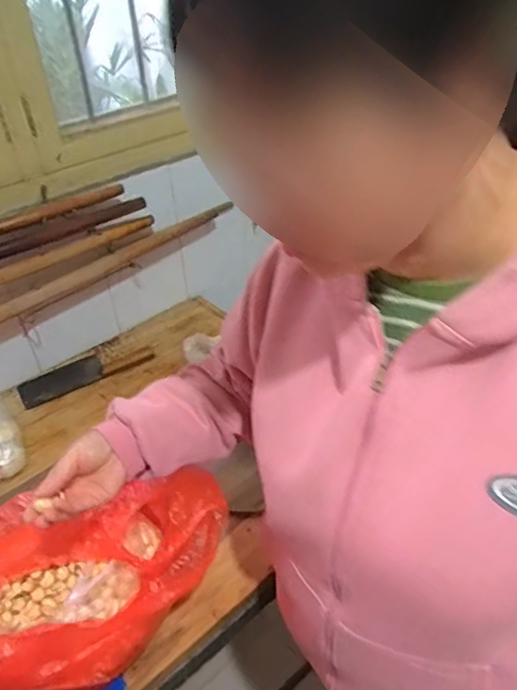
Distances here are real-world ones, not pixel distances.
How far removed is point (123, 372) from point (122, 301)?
197 millimetres

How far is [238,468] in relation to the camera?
950 mm

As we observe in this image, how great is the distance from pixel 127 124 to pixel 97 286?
13.38 inches

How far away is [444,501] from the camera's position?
1.316 ft

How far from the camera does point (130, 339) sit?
127.9cm

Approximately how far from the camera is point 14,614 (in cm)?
64.2

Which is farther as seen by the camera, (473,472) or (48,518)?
(48,518)

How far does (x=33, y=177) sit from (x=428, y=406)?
944 mm

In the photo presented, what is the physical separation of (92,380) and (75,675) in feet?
2.105

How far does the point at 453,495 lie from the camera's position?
39.8 centimetres

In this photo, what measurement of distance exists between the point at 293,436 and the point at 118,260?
0.809m

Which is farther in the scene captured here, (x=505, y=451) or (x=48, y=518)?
(x=48, y=518)

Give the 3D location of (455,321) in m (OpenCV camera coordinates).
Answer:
(0.141, -0.016, 0.393)

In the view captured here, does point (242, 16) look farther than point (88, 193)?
No

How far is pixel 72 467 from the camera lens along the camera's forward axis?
0.567 metres

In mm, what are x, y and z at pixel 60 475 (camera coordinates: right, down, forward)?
(-209, 138, 562)

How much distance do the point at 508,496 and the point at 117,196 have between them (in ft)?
3.171

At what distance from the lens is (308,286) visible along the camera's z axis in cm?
50.7

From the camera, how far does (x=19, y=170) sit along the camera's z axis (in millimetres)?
1038

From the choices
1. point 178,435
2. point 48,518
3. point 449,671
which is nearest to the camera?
point 449,671

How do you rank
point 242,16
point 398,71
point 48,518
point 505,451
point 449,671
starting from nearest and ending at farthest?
1. point 242,16
2. point 398,71
3. point 505,451
4. point 449,671
5. point 48,518

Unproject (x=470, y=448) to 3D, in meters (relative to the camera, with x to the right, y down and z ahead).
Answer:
(0.154, 0.076, 0.394)

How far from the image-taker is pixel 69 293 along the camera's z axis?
112.6 cm
